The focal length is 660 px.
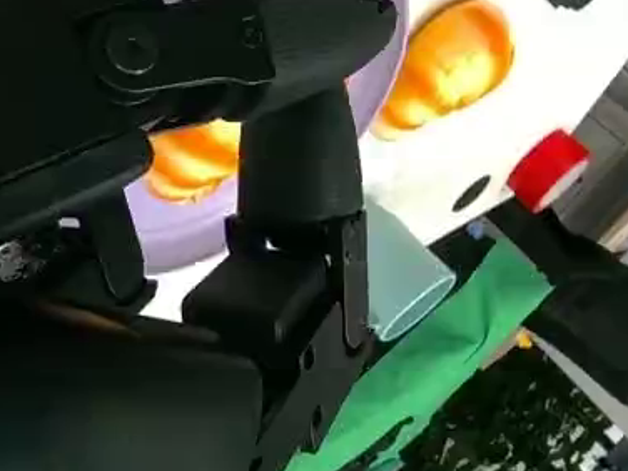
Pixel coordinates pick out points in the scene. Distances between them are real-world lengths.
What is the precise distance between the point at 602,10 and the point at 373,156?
26.5 cm

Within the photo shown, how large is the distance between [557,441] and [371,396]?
3.260 meters

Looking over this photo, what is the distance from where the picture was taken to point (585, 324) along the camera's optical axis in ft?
4.619

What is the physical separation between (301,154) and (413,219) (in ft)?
1.885

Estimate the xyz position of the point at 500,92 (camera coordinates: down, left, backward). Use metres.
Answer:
(-0.124, -0.159, -0.569)

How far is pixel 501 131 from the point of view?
2.142 feet

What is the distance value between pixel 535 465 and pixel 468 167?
141.53 inches

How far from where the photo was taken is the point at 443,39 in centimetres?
38.5

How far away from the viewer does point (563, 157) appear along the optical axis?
2.537 feet

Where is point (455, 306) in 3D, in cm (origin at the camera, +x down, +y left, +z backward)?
(11.9, -23.7, -112.7)

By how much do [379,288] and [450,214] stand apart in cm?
28.0

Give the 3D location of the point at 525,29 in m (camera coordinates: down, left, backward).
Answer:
(-0.157, -0.160, -0.501)

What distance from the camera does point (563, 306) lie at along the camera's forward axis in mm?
1423

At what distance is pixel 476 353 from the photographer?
1.148 m

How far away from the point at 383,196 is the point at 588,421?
3.685m

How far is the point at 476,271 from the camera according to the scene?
1.164 meters

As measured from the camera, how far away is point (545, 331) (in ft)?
4.747

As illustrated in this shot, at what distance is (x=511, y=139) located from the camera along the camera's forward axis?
0.694 meters
